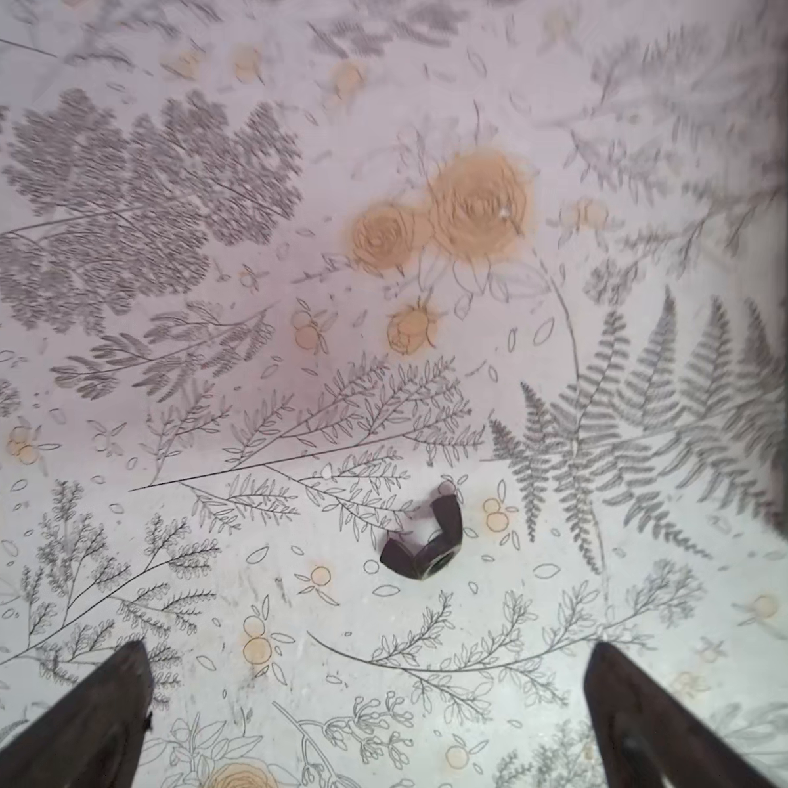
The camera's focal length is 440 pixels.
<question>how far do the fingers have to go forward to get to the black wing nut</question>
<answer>Looks like 7.3 cm.</answer>
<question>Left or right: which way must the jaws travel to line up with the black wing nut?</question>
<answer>It's right for the black wing nut.</answer>
